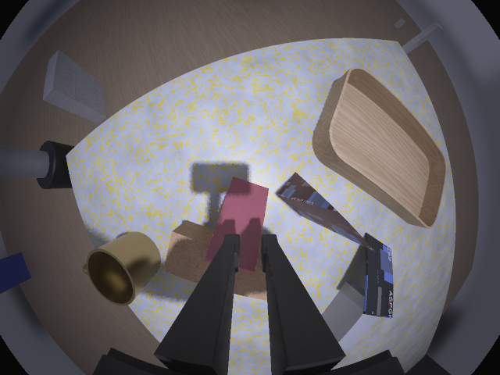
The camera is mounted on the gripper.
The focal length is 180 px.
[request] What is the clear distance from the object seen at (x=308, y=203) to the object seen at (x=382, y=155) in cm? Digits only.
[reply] 3
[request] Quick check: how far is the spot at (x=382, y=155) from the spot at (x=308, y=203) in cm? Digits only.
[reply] 21
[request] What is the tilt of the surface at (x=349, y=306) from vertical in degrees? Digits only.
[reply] 0
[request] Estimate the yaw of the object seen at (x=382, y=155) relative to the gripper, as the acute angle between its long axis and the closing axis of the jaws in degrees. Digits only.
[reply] 26
